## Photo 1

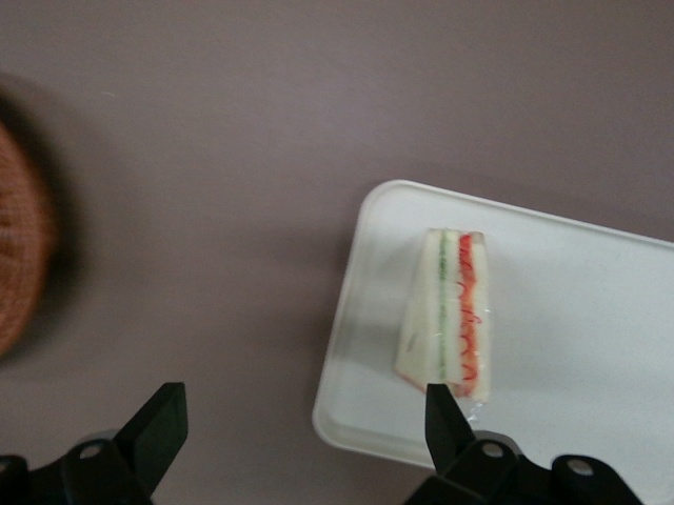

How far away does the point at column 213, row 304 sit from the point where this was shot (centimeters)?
~38.8 cm
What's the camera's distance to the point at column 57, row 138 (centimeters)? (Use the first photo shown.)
~36.1 cm
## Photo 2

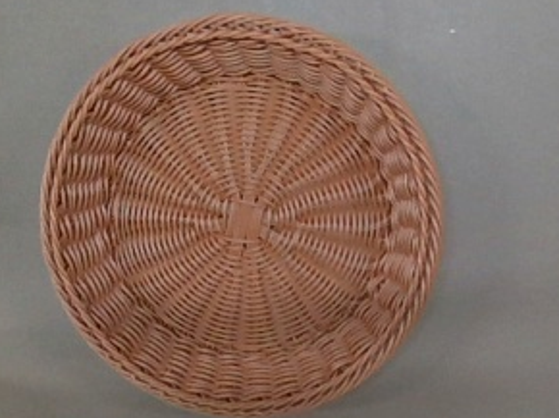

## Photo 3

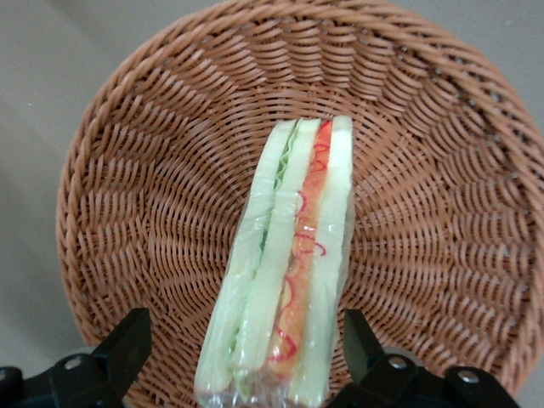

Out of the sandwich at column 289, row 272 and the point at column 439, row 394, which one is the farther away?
the sandwich at column 289, row 272
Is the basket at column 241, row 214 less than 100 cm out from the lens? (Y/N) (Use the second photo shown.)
Y
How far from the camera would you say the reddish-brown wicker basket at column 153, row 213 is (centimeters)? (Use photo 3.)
~24.4 cm
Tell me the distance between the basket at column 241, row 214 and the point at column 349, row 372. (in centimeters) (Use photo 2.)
~14.8 cm
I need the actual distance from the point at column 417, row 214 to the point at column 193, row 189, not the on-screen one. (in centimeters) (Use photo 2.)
~17.4 cm
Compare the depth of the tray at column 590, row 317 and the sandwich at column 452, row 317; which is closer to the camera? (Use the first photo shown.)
the sandwich
